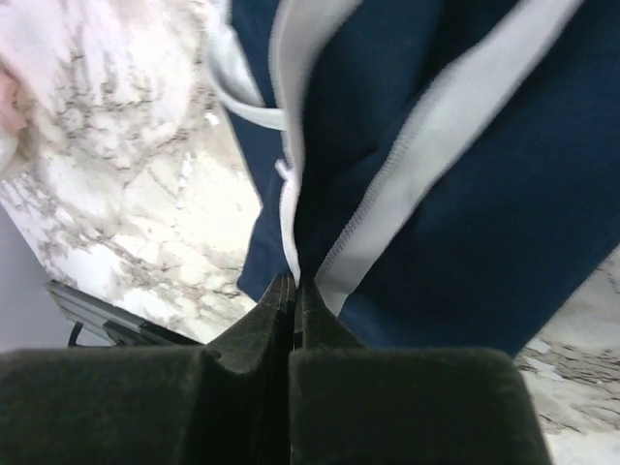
Say the depth of the point at (309, 302).
(A) 3 cm (B) 11 cm (C) 5 cm (D) 22 cm
(B)

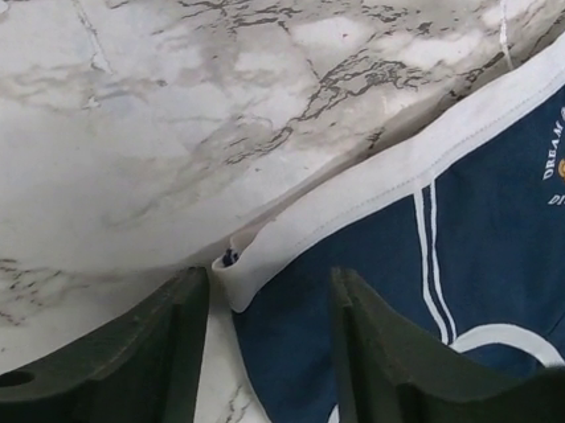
Say the depth of the point at (360, 86).
(A) 11 cm (B) 15 cm
(B)

